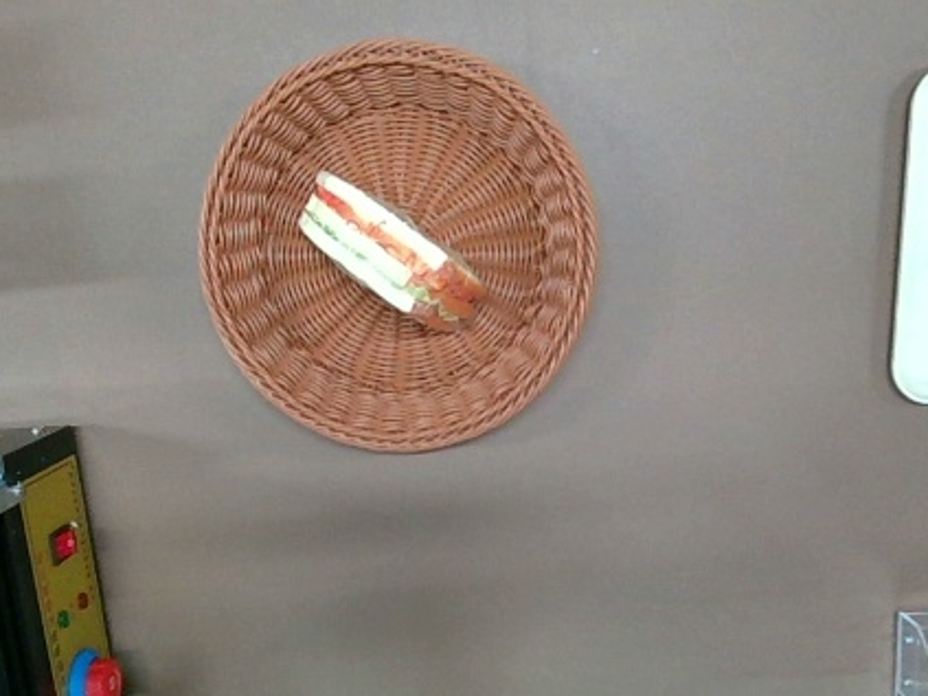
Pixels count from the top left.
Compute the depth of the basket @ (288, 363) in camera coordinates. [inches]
26.3 in
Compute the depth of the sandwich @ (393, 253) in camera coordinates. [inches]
22.4 in
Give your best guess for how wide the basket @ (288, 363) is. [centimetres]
29.3 cm
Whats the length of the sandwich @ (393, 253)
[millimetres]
147 mm
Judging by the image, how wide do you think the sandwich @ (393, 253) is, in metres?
0.050 m
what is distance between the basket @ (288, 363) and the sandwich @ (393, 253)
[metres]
0.150 m
